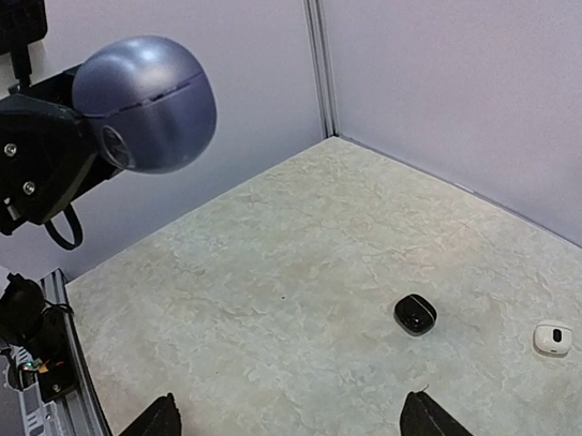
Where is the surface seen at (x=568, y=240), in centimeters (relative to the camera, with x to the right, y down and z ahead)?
(47.9, 3.5, 50.5)

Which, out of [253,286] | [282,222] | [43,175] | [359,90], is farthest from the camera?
[359,90]

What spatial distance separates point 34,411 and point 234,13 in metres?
0.80

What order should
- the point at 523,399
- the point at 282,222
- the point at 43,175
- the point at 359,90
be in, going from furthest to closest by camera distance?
the point at 359,90, the point at 282,222, the point at 523,399, the point at 43,175

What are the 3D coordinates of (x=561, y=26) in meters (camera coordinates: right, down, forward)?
(0.377, -0.271, 0.366)

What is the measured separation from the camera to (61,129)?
4.46 inches

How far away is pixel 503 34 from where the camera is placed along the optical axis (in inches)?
17.76

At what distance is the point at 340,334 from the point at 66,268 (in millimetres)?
578

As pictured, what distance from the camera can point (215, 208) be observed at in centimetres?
72.6

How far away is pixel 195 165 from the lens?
763 mm

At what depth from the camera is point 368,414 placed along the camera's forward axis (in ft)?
1.18

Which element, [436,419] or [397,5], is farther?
[397,5]

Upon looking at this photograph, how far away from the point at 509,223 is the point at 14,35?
67.4 cm

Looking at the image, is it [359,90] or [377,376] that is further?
[359,90]

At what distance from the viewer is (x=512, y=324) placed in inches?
16.09

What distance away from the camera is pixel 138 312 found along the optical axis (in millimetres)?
535

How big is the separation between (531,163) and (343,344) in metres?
0.43

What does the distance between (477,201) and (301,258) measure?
1.116 ft

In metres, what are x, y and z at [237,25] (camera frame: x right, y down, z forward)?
(-0.109, -0.397, 0.677)

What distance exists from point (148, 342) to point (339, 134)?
683mm

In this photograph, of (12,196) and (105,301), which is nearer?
(12,196)

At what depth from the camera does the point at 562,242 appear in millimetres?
495

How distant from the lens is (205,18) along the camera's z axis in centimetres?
63.1
